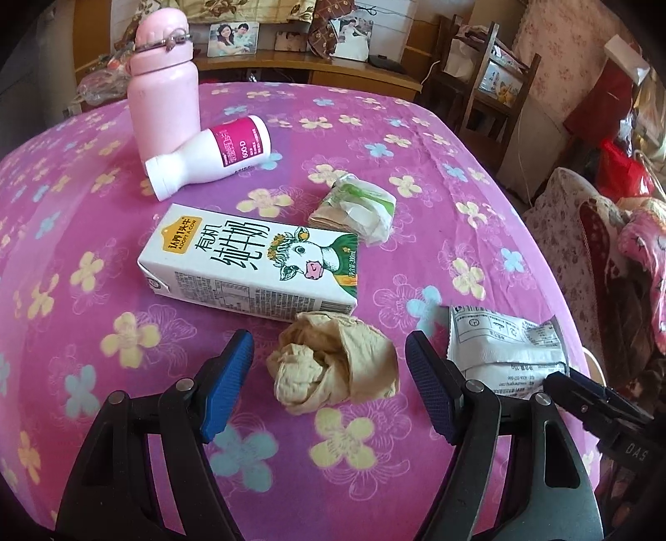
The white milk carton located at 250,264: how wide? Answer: 2.0 inches
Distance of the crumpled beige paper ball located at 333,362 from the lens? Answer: 3.9 inches
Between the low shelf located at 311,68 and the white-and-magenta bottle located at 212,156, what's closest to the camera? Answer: the white-and-magenta bottle
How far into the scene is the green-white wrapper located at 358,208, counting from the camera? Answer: 6.3 inches
